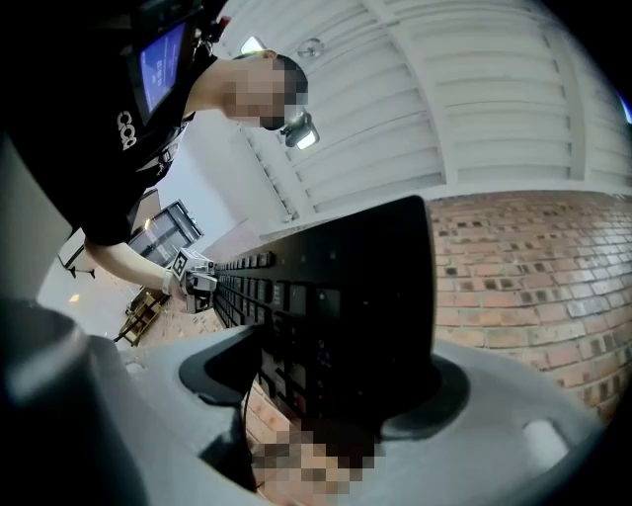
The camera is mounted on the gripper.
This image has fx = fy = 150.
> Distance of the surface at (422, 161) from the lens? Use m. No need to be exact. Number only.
1.1
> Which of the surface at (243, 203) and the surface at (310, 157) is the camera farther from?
surface at (243, 203)
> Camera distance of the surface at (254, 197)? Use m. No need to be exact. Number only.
1.9
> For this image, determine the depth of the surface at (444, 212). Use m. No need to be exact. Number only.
0.7
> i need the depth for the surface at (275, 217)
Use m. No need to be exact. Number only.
2.1
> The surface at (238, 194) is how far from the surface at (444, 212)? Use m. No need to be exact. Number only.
2.3
